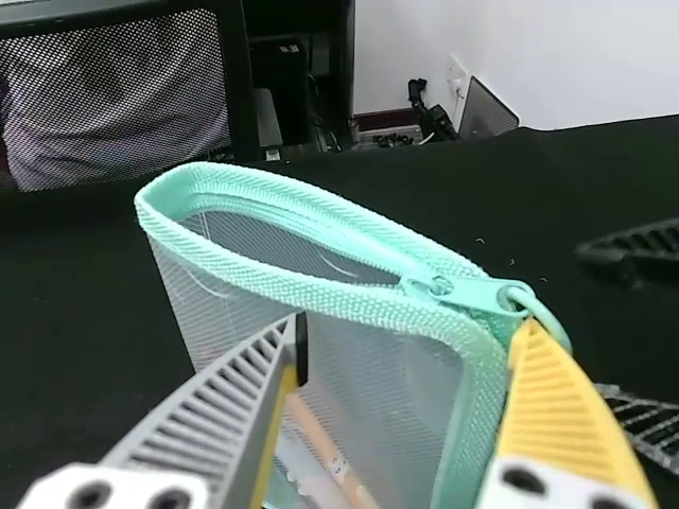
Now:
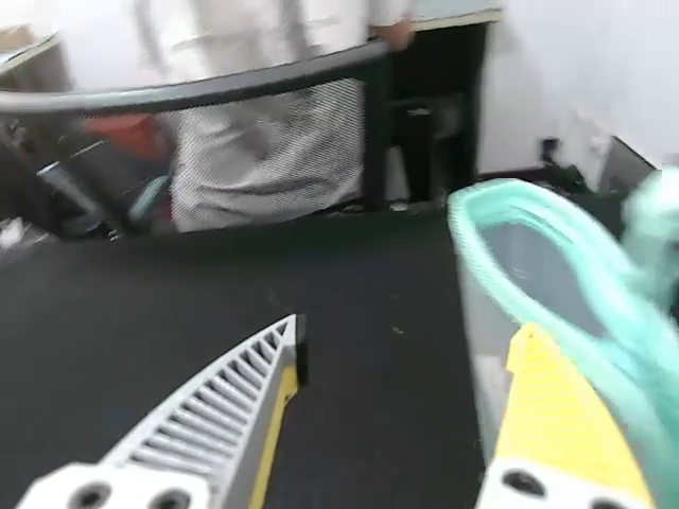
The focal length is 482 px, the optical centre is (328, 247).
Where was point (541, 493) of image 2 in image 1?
on the gripper
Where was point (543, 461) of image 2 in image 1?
on the gripper
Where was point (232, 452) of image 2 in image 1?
on the gripper
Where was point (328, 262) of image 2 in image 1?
hidden
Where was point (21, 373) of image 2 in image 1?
out of view
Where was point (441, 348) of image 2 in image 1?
hidden
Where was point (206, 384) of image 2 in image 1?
on the gripper
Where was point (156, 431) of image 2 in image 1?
on the gripper
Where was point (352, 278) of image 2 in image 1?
hidden
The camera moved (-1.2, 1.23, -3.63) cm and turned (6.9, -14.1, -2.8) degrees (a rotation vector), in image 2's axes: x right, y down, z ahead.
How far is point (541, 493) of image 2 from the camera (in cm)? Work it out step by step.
In image 1: it moves with the camera, so can't triangulate
Estimated depth ≈ 7.1 cm
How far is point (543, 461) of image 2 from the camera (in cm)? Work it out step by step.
In image 1: it moves with the camera, so can't triangulate
Estimated depth ≈ 7.8 cm
